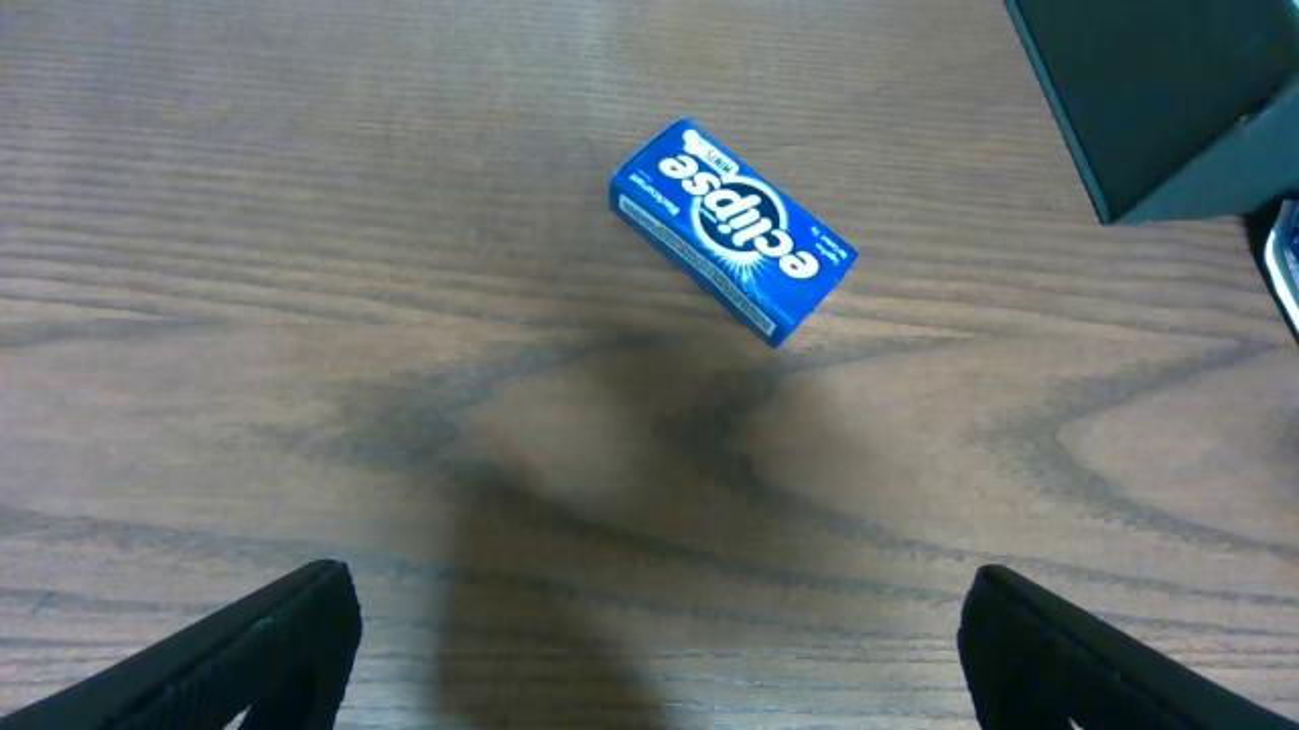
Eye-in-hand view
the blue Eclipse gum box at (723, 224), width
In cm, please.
Approx. 3.9 centimeters
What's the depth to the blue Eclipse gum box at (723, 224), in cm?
Approx. 20.9 centimeters
